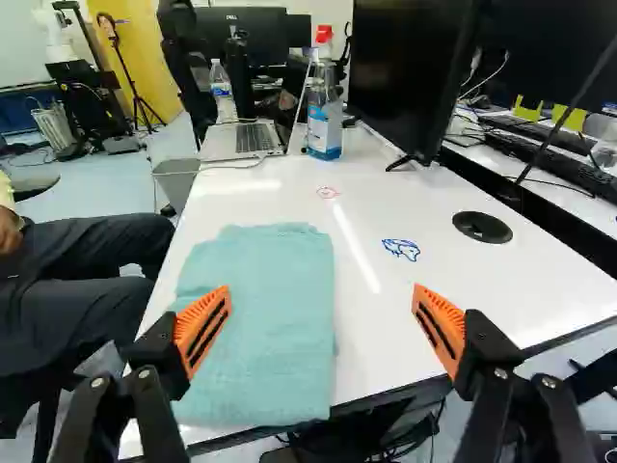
Relative to the camera, the worktop at (395, 338) sits at a depth of 9.5 inches.
The camera sees the surface at (503, 407) at a depth of 3.5 inches.
Depth-wise, of the surface at (153, 136) and the surface at (459, 184), the nearer is the surface at (459, 184).
